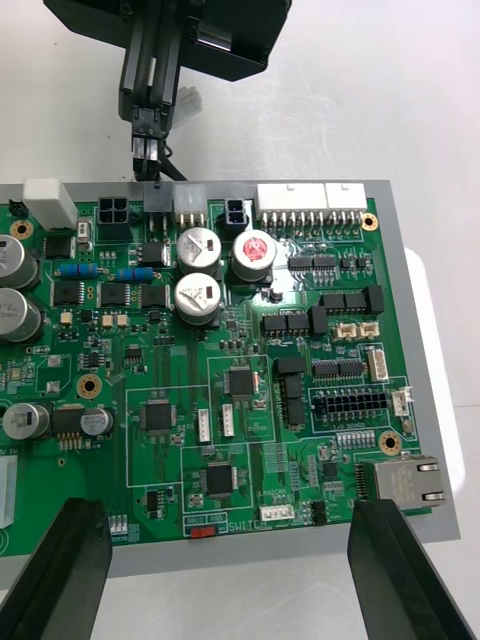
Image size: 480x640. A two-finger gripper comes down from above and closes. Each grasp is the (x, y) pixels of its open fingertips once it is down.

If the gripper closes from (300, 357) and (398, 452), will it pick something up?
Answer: No

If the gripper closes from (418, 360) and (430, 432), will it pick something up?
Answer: No

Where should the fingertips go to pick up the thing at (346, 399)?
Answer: [[341, 367], [353, 441]]

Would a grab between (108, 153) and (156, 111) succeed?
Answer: No

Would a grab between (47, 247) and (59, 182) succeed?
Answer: Yes

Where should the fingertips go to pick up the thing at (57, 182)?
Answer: [[10, 203], [103, 226]]

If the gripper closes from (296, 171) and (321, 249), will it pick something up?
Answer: Yes

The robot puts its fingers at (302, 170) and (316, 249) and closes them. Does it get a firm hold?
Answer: Yes

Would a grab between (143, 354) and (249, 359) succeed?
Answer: No

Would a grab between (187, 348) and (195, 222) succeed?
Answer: Yes

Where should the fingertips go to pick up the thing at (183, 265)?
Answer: [[200, 219], [209, 351]]

